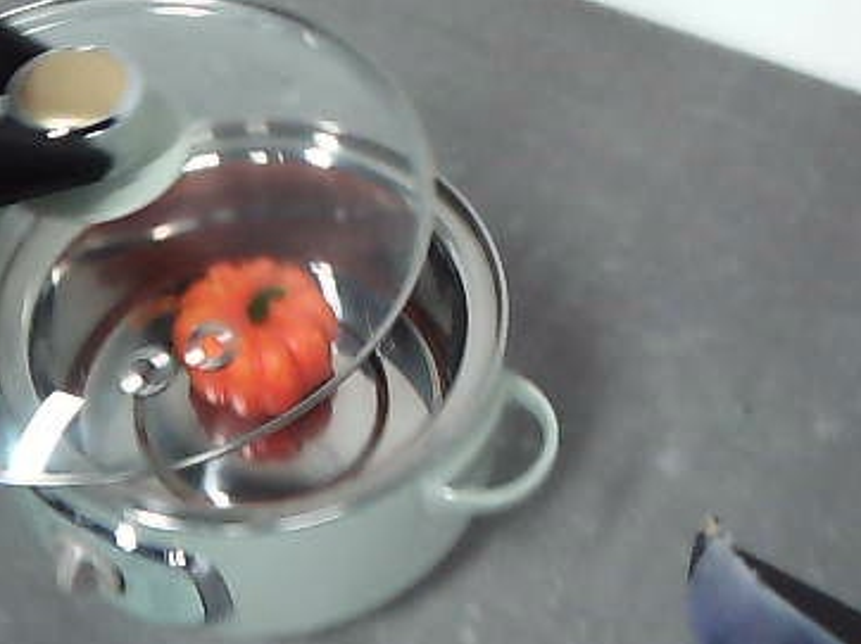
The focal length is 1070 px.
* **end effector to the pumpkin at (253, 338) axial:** 36.0 cm
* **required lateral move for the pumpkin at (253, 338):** left
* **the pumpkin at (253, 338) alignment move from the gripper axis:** left 3.0 cm, then down 10.5 cm
